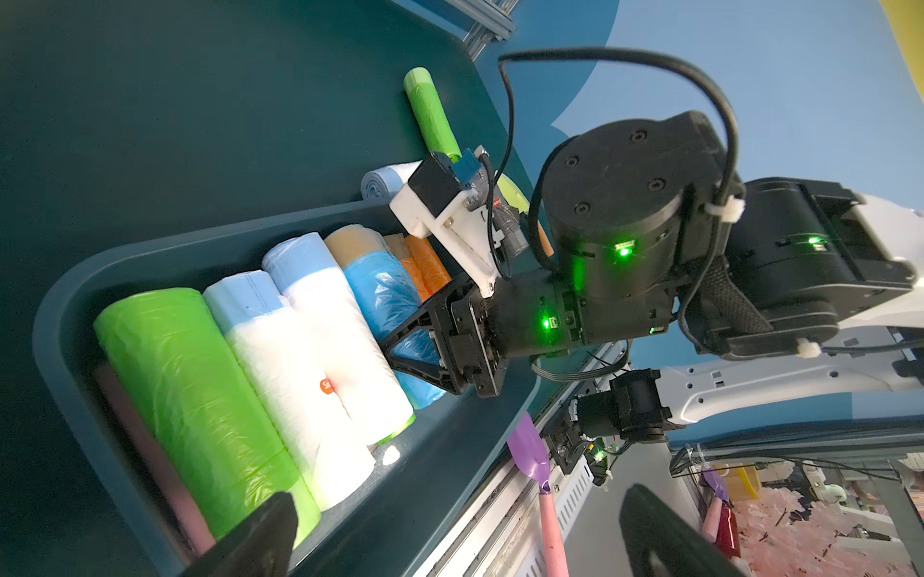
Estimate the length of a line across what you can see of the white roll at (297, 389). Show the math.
Actual span ≈ 14.1 cm
Opposite edges: (234, 275), (353, 491)
Span in pixels = √((353 - 234)² + (491 - 275)²) = 247 px
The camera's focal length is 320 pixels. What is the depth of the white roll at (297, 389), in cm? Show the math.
Depth = focal length · actual span / span in pixels = 320 · 14.1 / 247 = 18.3 cm
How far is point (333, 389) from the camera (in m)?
0.218
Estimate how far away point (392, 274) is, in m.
0.261
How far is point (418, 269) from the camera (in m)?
0.354
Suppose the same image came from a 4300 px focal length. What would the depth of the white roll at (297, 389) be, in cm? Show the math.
Depth = focal length · actual span / span in pixels = 4300 · 14.1 / 247 = 245.5 cm
